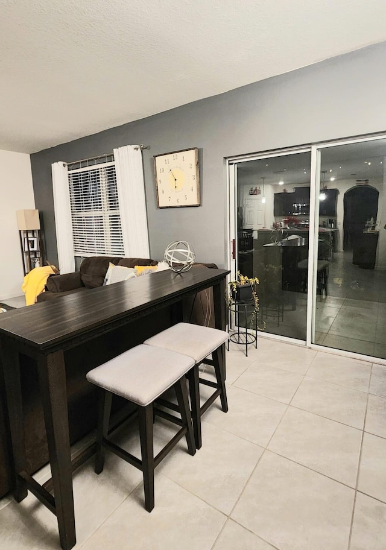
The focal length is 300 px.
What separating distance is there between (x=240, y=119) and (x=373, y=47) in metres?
1.19

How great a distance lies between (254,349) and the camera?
3.10 metres

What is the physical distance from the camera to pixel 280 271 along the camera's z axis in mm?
3271

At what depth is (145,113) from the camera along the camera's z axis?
3.56 m

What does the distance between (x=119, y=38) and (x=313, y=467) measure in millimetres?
3071

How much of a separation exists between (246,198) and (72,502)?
2.96 m

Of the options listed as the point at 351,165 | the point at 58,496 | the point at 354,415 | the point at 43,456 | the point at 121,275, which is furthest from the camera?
the point at 121,275

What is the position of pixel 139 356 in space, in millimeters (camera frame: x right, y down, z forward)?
(-285, 431, 1559)

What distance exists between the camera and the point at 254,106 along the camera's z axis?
9.59 ft

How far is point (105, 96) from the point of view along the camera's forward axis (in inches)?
121

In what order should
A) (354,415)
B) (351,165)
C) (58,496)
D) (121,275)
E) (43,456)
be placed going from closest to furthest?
(58,496)
(43,456)
(354,415)
(351,165)
(121,275)

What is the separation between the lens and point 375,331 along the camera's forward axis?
285cm

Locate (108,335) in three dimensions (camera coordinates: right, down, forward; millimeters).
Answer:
(-533, 380, 1872)

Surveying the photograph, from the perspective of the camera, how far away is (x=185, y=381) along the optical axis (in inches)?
63.6

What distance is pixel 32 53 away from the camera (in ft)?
7.51

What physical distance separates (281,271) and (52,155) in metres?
4.35

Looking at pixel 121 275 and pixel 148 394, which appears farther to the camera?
pixel 121 275

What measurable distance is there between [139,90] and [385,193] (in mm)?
2505

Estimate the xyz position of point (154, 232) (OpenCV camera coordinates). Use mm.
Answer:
(-522, -570, 3961)

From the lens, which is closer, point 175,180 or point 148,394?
point 148,394

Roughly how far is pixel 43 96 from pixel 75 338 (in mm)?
2983

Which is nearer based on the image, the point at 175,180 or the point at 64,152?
the point at 175,180

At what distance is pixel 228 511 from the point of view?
1401mm
